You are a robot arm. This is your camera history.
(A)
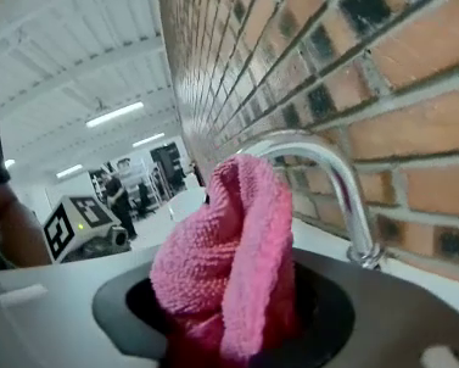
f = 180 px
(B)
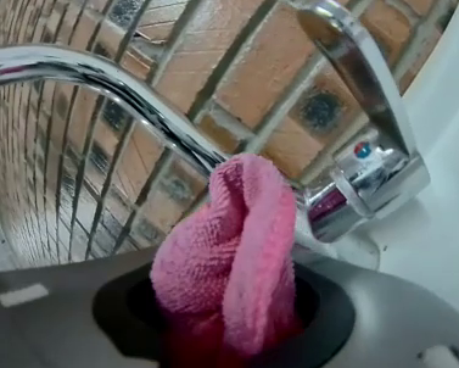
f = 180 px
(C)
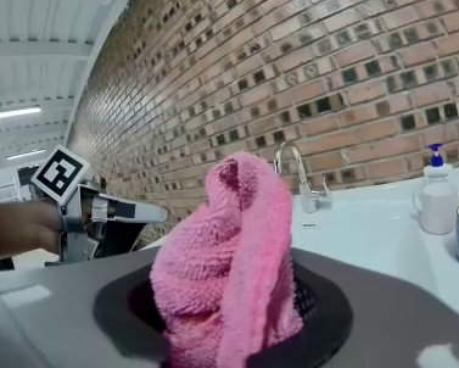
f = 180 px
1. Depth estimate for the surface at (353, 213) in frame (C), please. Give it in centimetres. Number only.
50.1
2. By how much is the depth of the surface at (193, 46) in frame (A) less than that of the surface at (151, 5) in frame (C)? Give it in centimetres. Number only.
11.4
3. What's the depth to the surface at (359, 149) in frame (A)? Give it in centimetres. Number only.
19.5
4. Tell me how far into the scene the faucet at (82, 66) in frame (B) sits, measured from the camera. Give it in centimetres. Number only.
7.6
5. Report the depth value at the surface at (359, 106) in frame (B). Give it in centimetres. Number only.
12.5
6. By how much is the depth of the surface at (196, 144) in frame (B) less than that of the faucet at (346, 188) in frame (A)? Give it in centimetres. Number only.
4.8
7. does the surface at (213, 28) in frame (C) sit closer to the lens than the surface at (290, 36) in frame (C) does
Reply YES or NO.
NO
